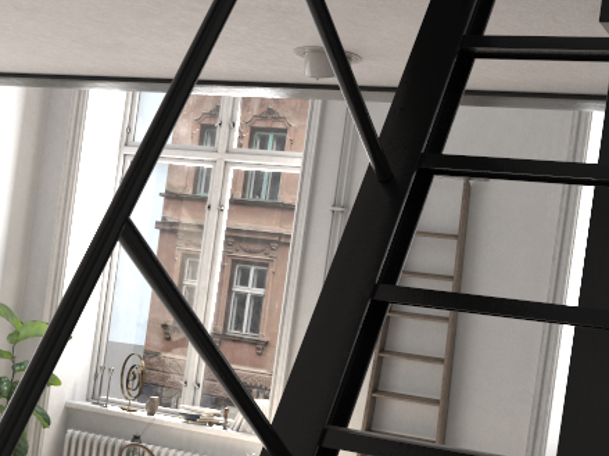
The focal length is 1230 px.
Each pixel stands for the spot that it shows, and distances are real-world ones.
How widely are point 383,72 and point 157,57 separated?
2.22 ft

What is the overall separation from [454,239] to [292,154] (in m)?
1.68

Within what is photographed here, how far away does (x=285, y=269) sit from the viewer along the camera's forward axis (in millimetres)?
8713

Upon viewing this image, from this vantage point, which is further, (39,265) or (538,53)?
(39,265)

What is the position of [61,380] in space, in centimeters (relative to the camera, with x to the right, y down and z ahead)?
(-179, 112, 896)

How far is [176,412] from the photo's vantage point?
8.92 meters

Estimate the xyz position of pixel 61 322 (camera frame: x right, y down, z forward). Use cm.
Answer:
(-24, 9, 121)

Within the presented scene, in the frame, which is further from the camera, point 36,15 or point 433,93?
point 36,15

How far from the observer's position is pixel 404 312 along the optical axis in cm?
769

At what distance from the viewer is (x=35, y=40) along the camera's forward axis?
3.61 metres

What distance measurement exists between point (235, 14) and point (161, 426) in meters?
6.11

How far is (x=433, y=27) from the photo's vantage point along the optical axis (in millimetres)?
2080

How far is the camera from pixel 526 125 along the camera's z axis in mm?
7557

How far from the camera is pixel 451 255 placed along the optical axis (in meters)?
7.65

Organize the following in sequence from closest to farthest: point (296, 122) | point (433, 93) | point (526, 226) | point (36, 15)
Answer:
point (433, 93)
point (36, 15)
point (526, 226)
point (296, 122)

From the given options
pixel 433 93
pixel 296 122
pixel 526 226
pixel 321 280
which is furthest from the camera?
pixel 296 122

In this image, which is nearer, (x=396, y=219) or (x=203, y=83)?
(x=396, y=219)

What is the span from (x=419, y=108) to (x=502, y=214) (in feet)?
18.6

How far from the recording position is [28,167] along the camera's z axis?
29.6 feet

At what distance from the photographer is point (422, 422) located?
7.59 metres

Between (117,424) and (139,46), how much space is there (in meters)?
5.79

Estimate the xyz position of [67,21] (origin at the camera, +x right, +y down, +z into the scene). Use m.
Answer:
(-0.63, -0.54, 3.30)

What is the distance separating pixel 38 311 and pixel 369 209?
24.3ft
